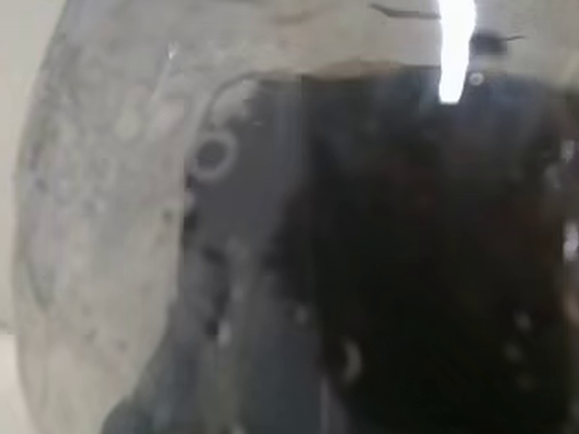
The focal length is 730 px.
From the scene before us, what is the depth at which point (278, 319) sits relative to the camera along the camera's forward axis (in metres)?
0.115

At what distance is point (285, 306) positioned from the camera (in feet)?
0.381

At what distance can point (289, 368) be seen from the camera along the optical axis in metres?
0.110

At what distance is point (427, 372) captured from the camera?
0.093m

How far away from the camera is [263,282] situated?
12.6cm

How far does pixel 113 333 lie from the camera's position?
208 millimetres
